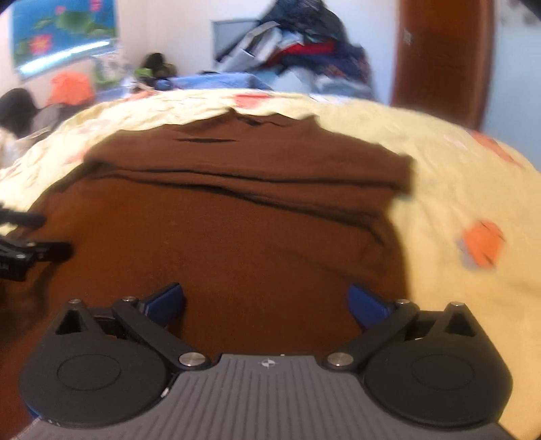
the depth at the spot at x=295, y=331, in centimetres?
Answer: 12.8 cm
Nearer to camera: the spot at x=288, y=245, or the spot at x=350, y=118?
Answer: the spot at x=288, y=245
If I drew a straight line from the spot at x=228, y=81 to the spot at x=318, y=269, how long would it be, in centimetres?
Answer: 91.9 cm
Determine whether the spot at x=228, y=81 is positioned farther from the camera than the spot at x=318, y=269. Write 1 for yes and 0 for no.
Answer: 1
The spot at x=335, y=269 and the spot at x=197, y=322: which of them is farther from the lens?
Answer: the spot at x=335, y=269
In the actual world, the spot at x=288, y=245 is how far from the spot at x=197, y=322, in centimetres?
Answer: 8.1 cm
